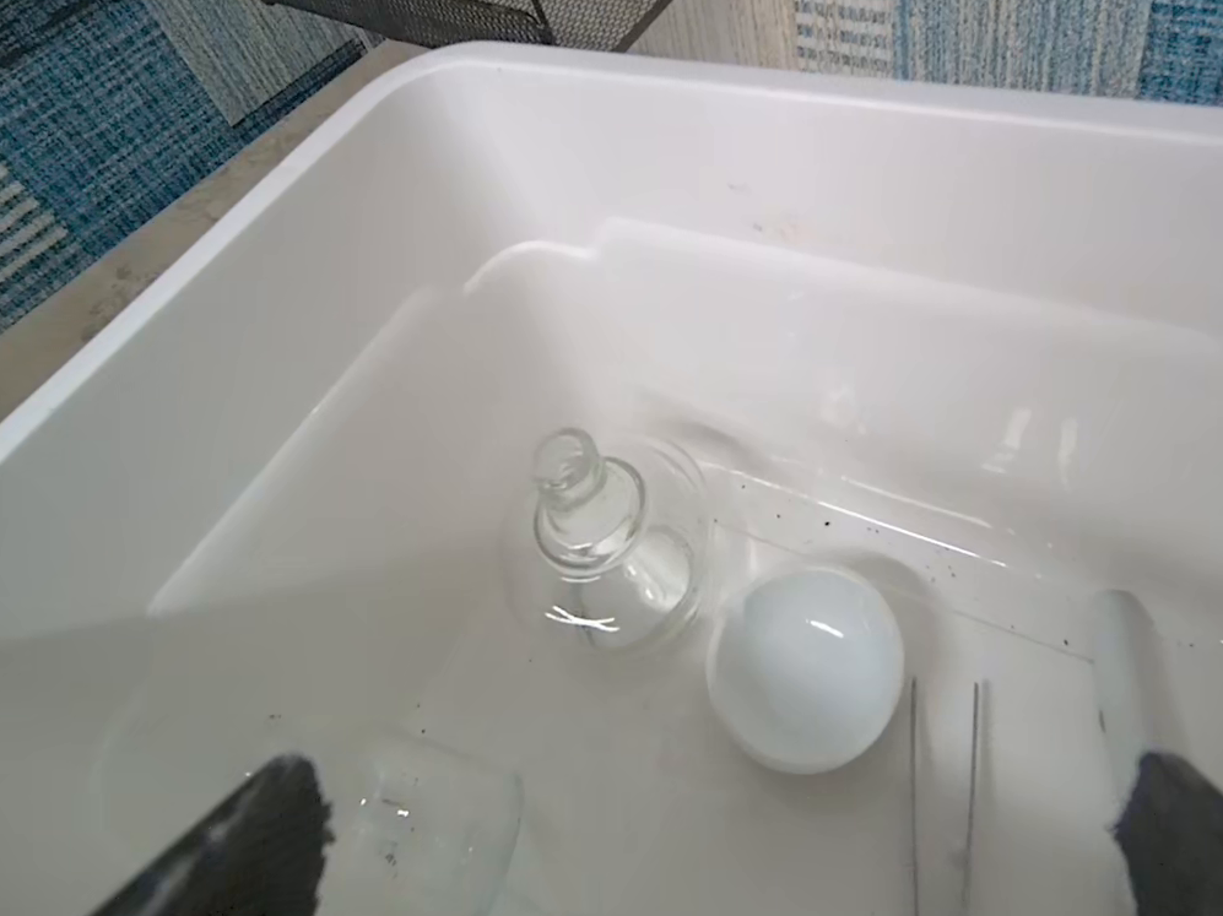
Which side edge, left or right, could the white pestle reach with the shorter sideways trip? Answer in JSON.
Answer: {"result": "right"}
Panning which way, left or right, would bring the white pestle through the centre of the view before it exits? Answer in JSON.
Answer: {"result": "right"}
